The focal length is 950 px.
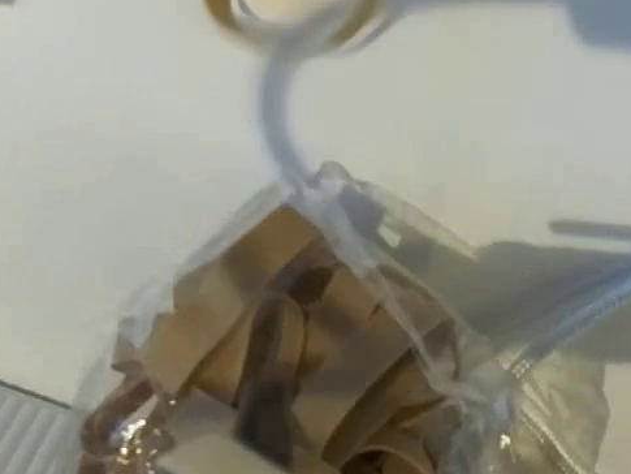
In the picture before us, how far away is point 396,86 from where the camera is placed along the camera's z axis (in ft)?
0.821

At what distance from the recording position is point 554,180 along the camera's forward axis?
0.256m

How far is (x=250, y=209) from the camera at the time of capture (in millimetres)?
281

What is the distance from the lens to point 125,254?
0.306m

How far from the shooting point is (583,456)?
1.025ft

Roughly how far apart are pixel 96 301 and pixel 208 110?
3.46 inches

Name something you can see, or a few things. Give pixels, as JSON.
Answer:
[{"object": "clear plastic bag", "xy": [348, 328]}]

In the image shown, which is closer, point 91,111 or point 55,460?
point 91,111

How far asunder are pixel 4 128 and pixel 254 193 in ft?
0.248

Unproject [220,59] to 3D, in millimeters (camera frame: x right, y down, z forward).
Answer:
(-25, -47, 257)

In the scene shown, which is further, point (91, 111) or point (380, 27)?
point (91, 111)

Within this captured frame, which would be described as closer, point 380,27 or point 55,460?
point 380,27

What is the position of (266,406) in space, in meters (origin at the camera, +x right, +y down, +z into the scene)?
(-0.007, 0.025, 0.141)

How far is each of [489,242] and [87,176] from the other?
0.121 metres

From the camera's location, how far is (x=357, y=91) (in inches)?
9.99

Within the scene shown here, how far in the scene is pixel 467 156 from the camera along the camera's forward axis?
0.846 feet

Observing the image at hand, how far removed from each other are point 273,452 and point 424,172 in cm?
14.5

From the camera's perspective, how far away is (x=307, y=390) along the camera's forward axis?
0.210 m
